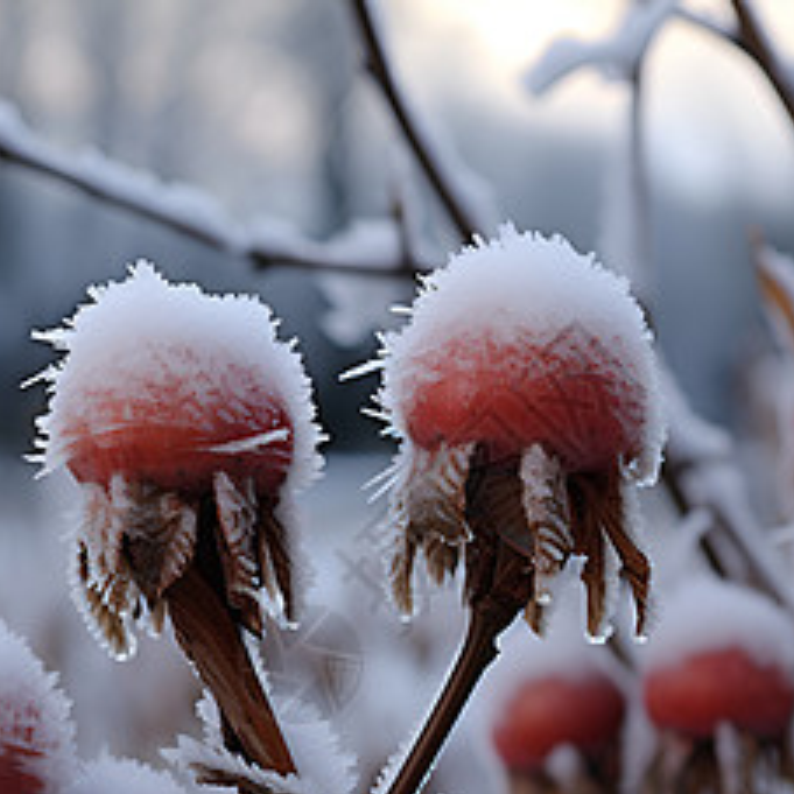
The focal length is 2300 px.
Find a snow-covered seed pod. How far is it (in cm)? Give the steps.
Pixel: (522, 421)
Edge pixels: (519, 232), (533, 624)
Size in the image = √((533 - 519)² + (624 - 232)²) = 392 px
True size ≈ 3.3 cm
Distance from the camera = focal length × true size / size in the image = 2300 × 3.3 / 392 = 19.4 cm
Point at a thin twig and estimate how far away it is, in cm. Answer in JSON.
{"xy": [421, 750], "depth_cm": 19.6}
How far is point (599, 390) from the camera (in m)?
0.192
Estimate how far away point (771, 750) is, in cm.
29.5
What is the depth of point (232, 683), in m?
0.193
